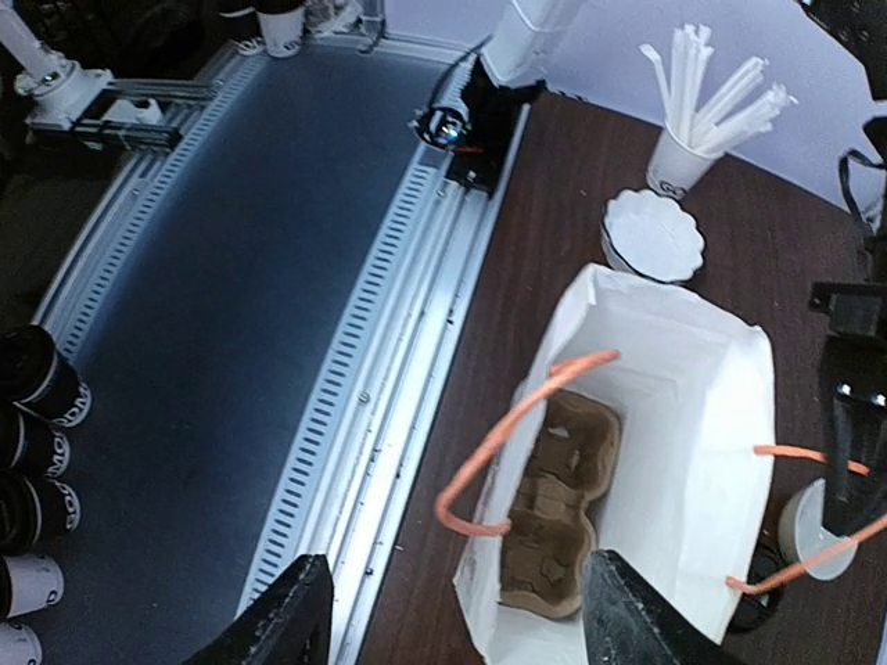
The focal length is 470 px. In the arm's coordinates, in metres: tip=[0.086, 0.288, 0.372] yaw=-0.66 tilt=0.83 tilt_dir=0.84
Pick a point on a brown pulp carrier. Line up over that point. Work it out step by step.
Brown pulp carrier: at (561, 520)
Spot straight below the gripper: (427, 536)
Error right in the image ≈ 0.122 m
Error up in the image ≈ 0.012 m
Image right, in the arm's axes = (cos(yaw), sin(yaw)) = (cos(-0.66), sin(-0.66)) = (0.790, -0.613)
Image up, in the arm's axes = (-sin(yaw), cos(yaw)) = (0.613, 0.790)
Move = error right · image right + error up · image up = 0.122 · (0.790, -0.613) + 0.012 · (0.613, 0.790) = (0.104, -0.065) m
Target = tip + move = (0.086, 0.288) + (0.104, -0.065) = (0.190, 0.223) m
Distance to move = √(0.104² + (-0.065)²) = 0.123 m
Lined up before moving (within 0.02 m)? 0.123 ≥ 0.02, so no
